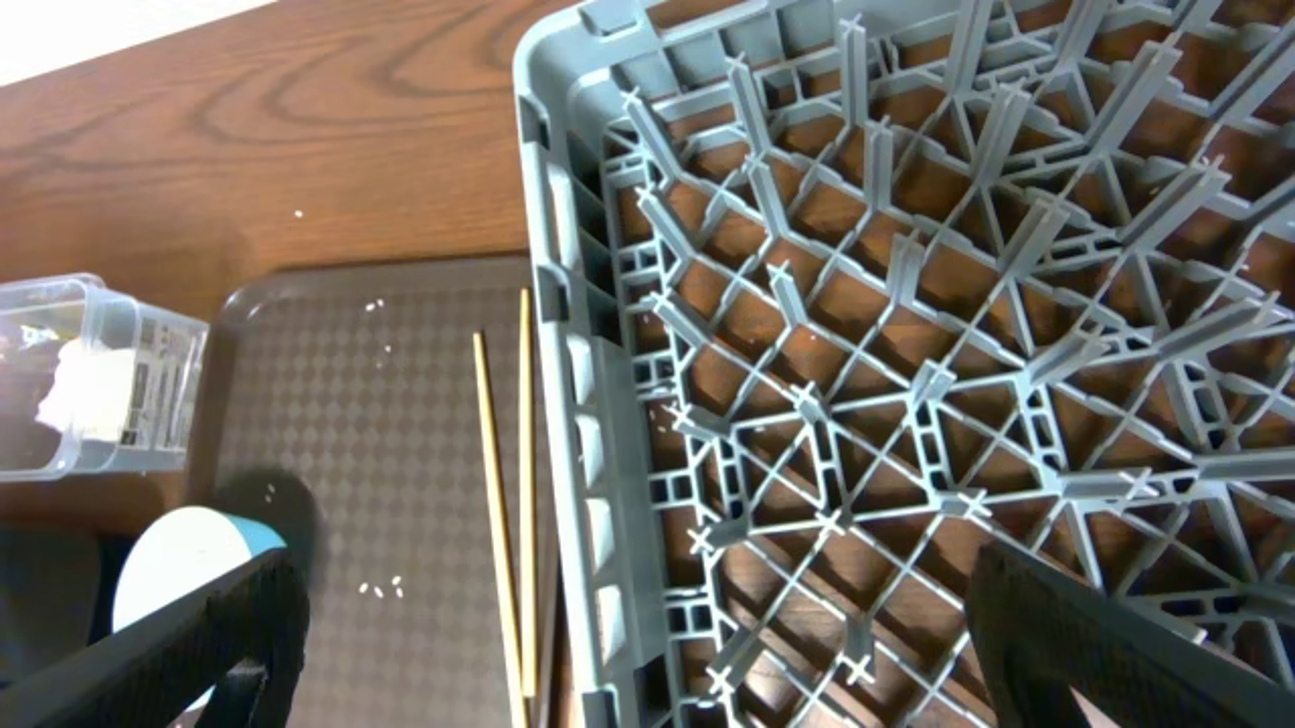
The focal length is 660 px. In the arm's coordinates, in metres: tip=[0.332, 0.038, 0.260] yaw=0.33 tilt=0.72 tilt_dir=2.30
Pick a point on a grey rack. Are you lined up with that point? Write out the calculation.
Grey rack: at (1176, 314)
Spot straight below the gripper: (806, 540)
Error right in the picture ~ 0.172 m
Error up in the picture ~ 0.103 m
Picture right, in the arm's axes = (cos(yaw), sin(yaw)) = (cos(0.33), sin(0.33)) = (0.946, 0.324)
Picture up, in the arm's axes = (-sin(yaw), cos(yaw)) = (-0.324, 0.946)
Move = error right * picture right + error up * picture up = 0.172 * (0.946, 0.324) + 0.103 * (-0.324, 0.946) = (0.129, 0.153) m
Goal = tip + move = (0.332, 0.038) + (0.129, 0.153) = (0.461, 0.191) m
Distance to move = sqrt(0.129**2 + 0.153**2) = 0.200 m
Lined up (within 0.02 m)? 0.200 >= 0.02, so no
